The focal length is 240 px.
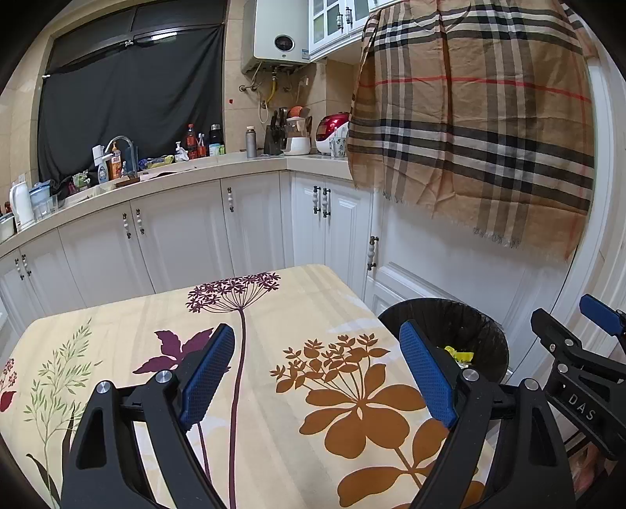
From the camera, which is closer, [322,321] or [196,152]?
[322,321]

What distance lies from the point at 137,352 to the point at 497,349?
0.61m

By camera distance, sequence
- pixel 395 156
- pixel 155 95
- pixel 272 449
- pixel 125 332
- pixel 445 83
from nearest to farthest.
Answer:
pixel 272 449 < pixel 125 332 < pixel 445 83 < pixel 395 156 < pixel 155 95

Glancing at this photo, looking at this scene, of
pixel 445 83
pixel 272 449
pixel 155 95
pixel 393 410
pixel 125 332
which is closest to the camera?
pixel 272 449

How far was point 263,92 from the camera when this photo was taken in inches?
51.72

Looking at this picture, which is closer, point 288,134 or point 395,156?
point 395,156

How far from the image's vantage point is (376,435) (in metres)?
0.18

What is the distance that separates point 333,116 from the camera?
106.1cm

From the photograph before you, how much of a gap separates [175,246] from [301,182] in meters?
0.67

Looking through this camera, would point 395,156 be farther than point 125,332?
Yes

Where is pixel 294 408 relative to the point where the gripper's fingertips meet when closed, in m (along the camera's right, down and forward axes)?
(-0.021, 0.110, 0.077)

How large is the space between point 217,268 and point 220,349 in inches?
45.33

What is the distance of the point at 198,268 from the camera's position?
1.09m

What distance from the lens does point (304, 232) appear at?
1.17m

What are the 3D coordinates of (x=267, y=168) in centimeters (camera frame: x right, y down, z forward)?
(-23.1, -44.8, 106.5)

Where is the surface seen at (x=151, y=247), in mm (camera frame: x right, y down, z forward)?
(-760, -71, 915)

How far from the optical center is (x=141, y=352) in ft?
0.83

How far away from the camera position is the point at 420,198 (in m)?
0.49

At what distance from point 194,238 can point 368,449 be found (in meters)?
1.10

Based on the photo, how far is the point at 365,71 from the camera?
0.49m

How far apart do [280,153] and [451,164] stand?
1156mm

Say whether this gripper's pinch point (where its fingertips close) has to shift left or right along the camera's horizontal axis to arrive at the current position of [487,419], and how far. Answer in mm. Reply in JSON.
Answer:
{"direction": "right", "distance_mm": 51}

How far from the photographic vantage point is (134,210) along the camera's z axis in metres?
0.81

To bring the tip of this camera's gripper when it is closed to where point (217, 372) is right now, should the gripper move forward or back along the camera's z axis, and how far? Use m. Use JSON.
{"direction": "back", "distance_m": 0.040}

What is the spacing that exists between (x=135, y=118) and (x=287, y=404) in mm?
1780

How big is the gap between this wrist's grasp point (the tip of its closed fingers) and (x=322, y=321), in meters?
0.20

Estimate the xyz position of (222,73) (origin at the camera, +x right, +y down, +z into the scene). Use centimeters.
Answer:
(-63.8, -128.8, 116.3)
